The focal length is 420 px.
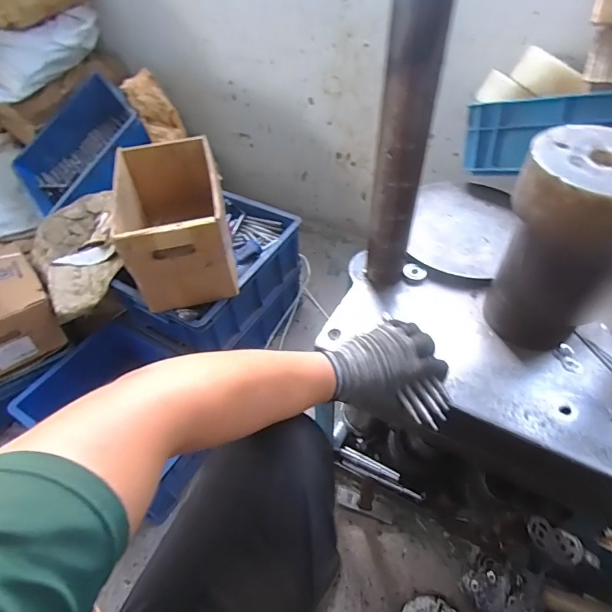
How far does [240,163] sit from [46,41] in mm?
599

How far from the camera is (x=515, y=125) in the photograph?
28.94 inches

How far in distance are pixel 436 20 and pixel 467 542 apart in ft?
2.846

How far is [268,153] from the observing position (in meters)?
1.393

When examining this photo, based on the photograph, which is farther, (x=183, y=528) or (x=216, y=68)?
(x=216, y=68)

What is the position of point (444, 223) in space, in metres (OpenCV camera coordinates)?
(0.246, -0.144, 0.751)

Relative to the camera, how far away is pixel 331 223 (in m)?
1.435

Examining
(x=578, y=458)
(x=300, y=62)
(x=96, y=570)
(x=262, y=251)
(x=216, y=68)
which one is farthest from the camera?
(x=216, y=68)

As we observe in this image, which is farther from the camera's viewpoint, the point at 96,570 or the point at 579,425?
the point at 579,425

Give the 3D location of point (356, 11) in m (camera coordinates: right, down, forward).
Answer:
(0.117, -0.674, 1.003)

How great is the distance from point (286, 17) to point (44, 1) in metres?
0.653

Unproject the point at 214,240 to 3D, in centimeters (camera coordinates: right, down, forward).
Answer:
(-16.6, -11.8, 78.7)

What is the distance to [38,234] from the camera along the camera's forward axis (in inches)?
42.91

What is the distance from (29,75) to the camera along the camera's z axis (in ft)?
3.962

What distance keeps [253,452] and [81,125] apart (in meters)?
1.280

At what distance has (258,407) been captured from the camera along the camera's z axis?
0.418 m

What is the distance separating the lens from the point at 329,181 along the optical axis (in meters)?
1.356

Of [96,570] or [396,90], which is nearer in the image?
[96,570]

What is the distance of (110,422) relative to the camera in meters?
0.307

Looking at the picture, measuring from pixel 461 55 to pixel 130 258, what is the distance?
2.817ft

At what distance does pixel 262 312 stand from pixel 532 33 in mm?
831

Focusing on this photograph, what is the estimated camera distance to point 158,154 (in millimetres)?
933

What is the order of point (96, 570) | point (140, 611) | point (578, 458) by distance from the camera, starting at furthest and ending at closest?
point (578, 458)
point (140, 611)
point (96, 570)
